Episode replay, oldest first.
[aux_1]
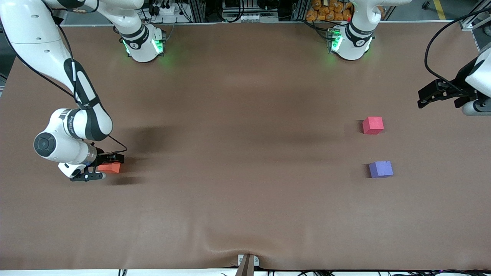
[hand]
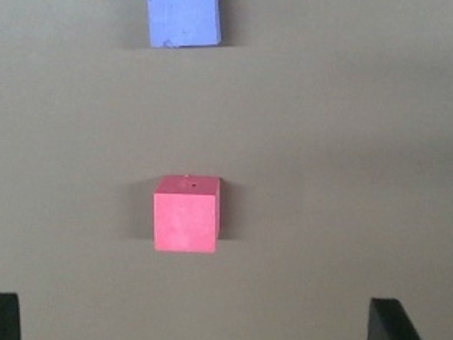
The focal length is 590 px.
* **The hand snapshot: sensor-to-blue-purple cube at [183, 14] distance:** 54 centimeters
